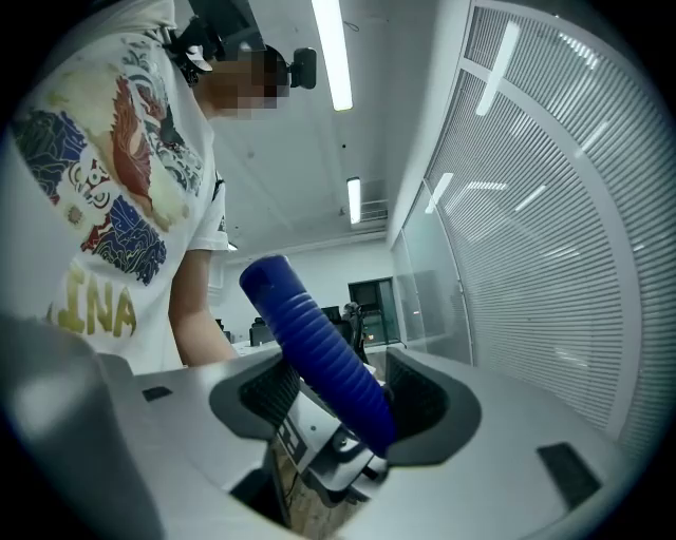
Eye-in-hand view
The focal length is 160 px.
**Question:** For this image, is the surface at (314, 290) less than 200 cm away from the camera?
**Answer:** No.

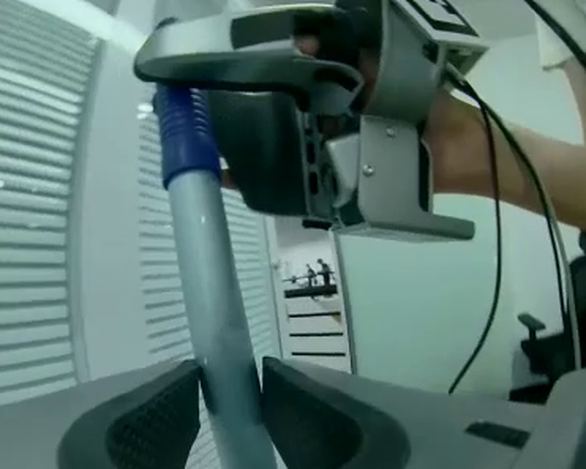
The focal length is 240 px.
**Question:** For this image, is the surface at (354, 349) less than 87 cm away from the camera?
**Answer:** No.

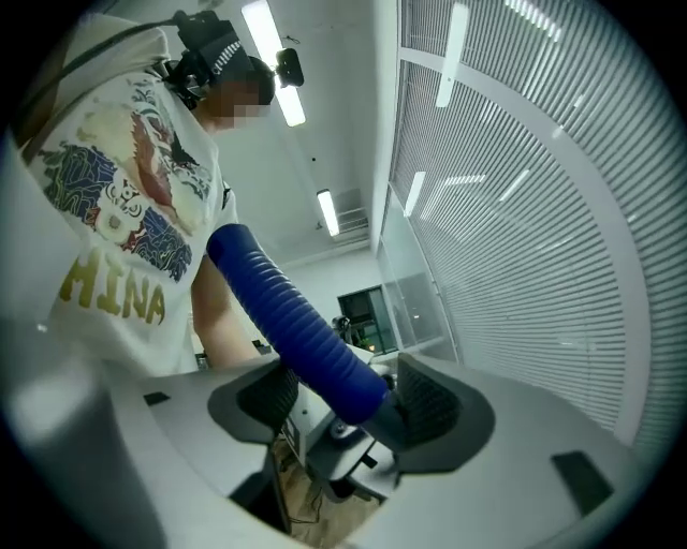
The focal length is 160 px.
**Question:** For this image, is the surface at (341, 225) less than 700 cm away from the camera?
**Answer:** Yes.

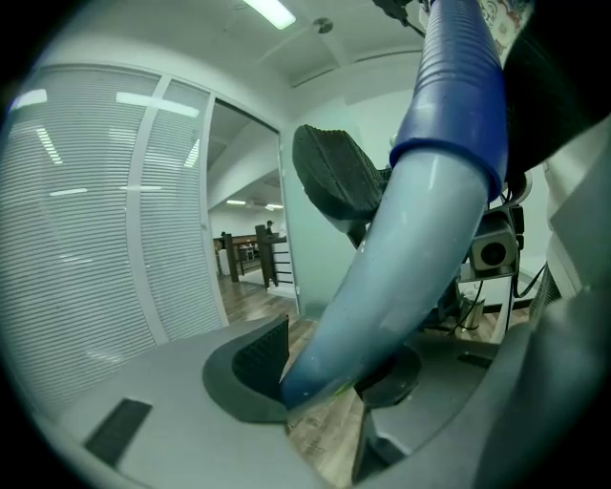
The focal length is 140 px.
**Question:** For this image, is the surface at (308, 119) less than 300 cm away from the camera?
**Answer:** Yes.

